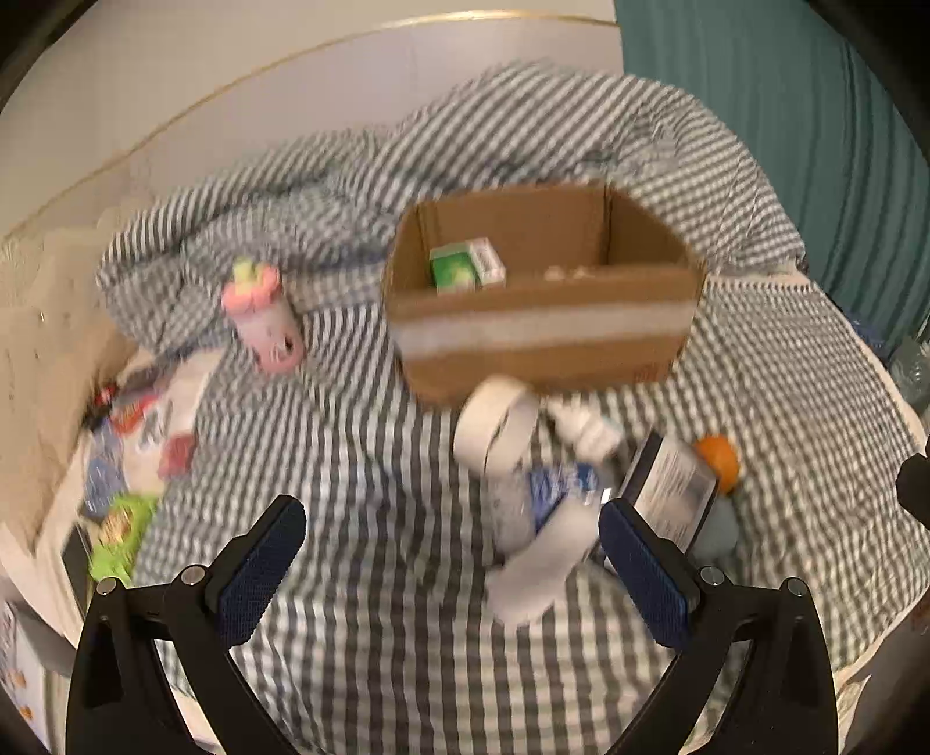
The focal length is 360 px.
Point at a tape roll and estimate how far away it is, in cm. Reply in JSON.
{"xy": [501, 402], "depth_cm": 25.5}
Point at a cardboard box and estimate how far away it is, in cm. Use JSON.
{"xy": [611, 326], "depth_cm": 26.3}
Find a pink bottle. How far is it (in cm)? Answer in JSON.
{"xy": [256, 305], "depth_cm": 36.9}
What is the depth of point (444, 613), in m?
0.224
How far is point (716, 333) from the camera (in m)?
0.354
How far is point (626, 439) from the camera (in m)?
0.300
